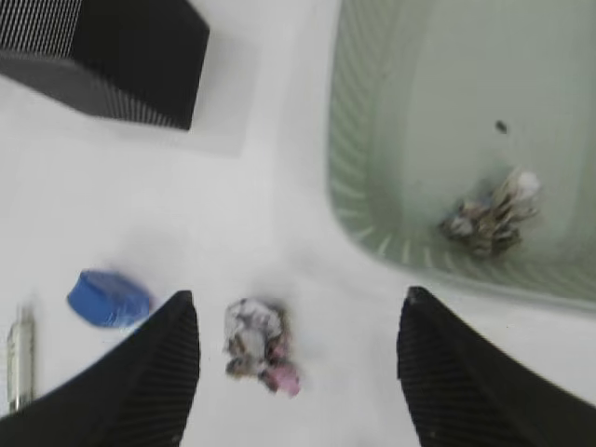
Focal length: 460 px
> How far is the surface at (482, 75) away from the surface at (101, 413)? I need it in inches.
9.8 inches
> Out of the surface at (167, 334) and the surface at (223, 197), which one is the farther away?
the surface at (223, 197)
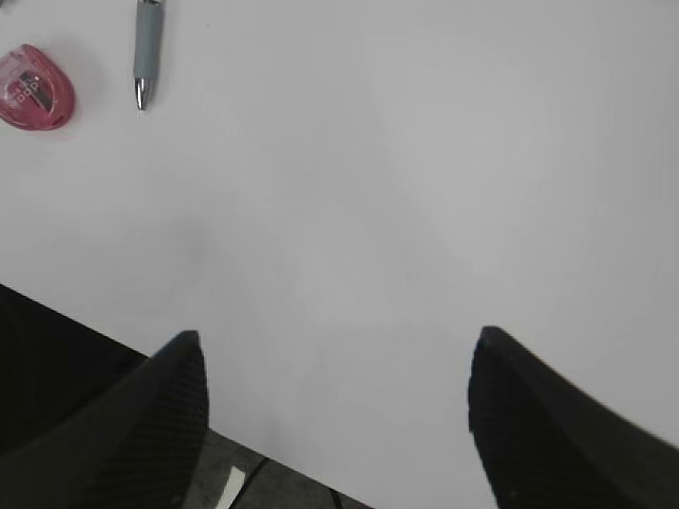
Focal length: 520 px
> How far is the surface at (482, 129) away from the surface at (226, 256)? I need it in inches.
6.6 inches
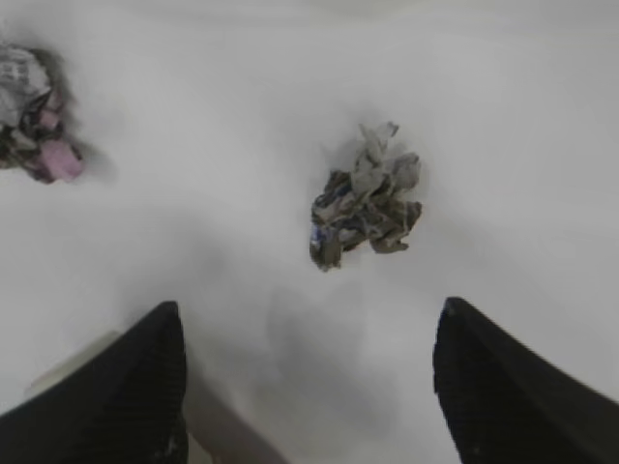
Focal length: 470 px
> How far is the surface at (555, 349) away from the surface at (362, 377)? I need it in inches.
2.8 inches
